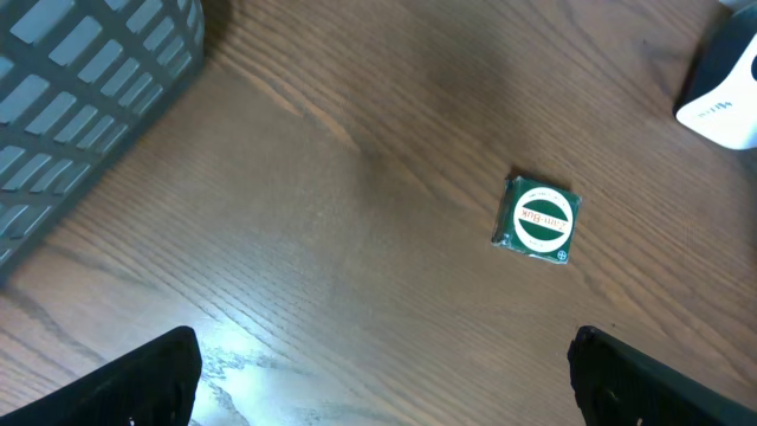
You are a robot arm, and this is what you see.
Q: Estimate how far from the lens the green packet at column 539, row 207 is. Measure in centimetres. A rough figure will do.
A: Approx. 33 centimetres.
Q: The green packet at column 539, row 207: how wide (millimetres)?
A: Approx. 64 millimetres.
